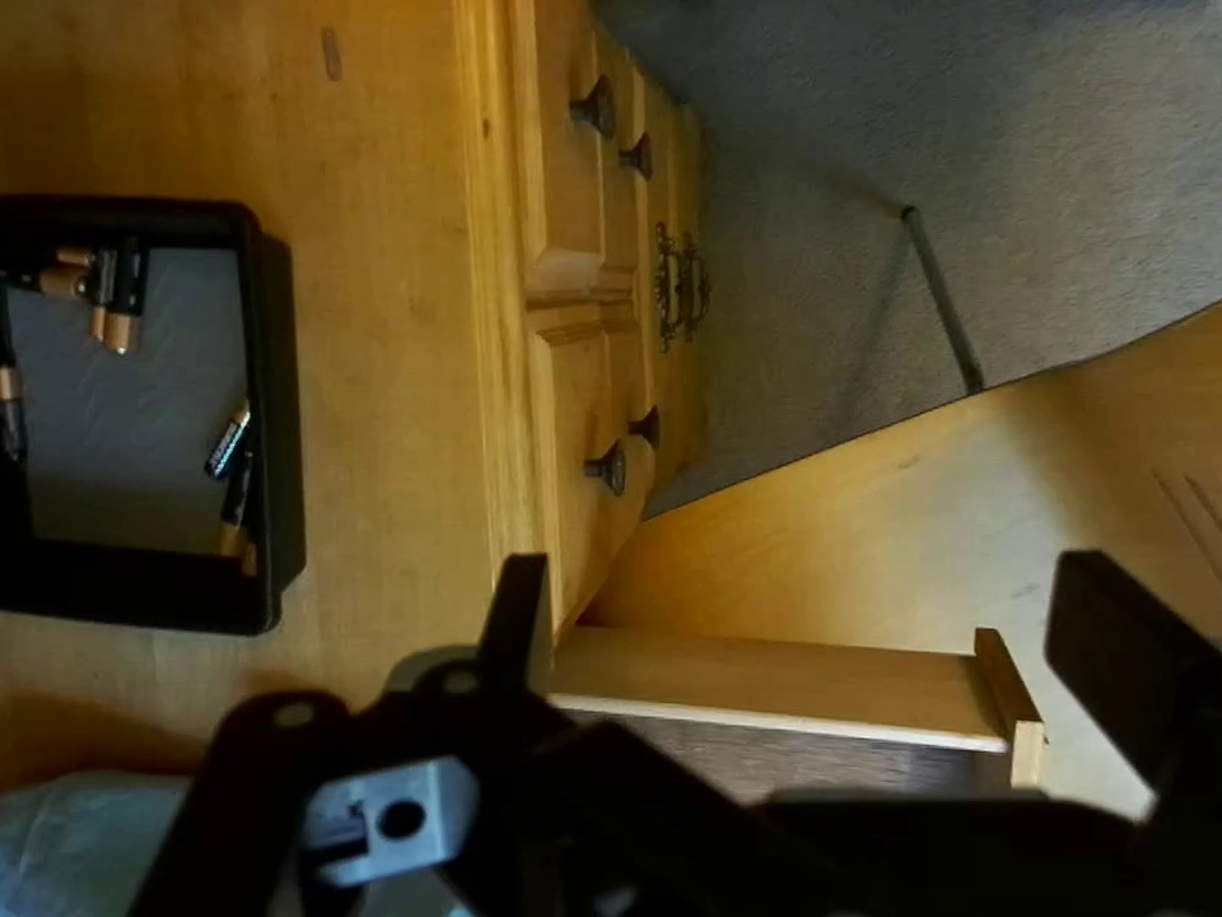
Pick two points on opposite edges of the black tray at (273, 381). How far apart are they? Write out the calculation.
Real size ≈ 17.1 cm
Edge pixels: (81, 198), (90, 622)
Size in the image = √((90 − 81)² + (622 − 198)²) = 424 px
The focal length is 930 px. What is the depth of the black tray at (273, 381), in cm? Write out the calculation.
Distance from the camera = focal length × real size / size in the image = 930 × 17.1 / 424 = 37.5 cm
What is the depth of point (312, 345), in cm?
40.3
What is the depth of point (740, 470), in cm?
113.9
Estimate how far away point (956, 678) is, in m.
0.49
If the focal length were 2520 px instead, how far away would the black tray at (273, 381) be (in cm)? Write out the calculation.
Distance from the camera = focal length × real size / size in the image = 2520 × 17.1 / 424 = 101.6 cm
